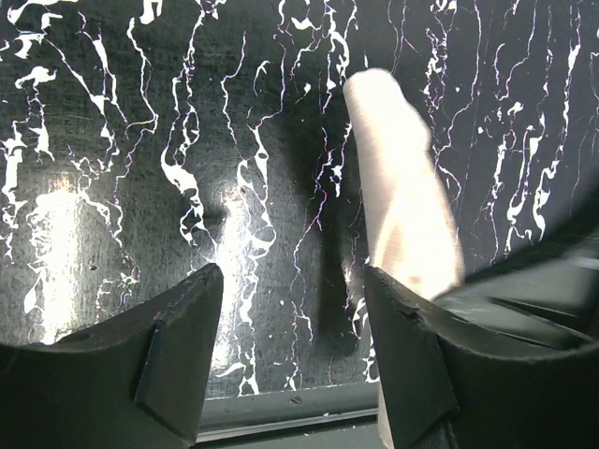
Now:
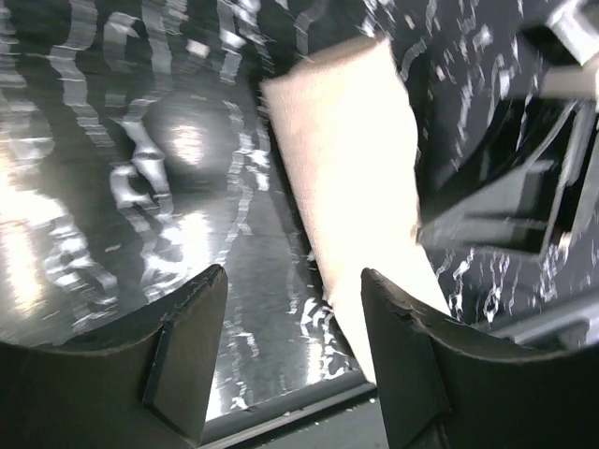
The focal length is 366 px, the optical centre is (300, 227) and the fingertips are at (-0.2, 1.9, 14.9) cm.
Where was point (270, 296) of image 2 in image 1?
[331, 288]
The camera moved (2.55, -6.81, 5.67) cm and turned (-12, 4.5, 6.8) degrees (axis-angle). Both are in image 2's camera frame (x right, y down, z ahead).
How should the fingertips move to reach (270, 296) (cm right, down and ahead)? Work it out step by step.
Same point in image 1: (331, 288)
Lens distortion: small
Without the rotation = (331, 288) rotated by (12, -4.5, -6.8) degrees = (304, 209)
Shift in y = 209 − 296 = -87 px
Pixels from centre = 209 − 227 = -18 px
Depth = (focal length × move down − pixels from centre × move ahead) ÷ shift = (366 × (-6.81) − (-18) × 5.67) ÷ (-87) = (-2492.46 − (-102.06)) ÷ (-87) = -2390.4 ÷ (-87) = 27.5 cm
Right of the camera = (x − centre x) × depth ÷ focal length = (270 − 300) × 27.5 ÷ 366 = -2.3 cm
Down from the camera = (y − centre y) × depth ÷ focal length = (296 − 227) × 27.5 ÷ 366 = 5.2 cm
Offset = (right, down, depth) − fingertips = (-2.3, 5.2, 27.5) − (-0.2, 1.9, 14.9) = (-2.1, 3.3, 12.6) cm
Between the fingers? no
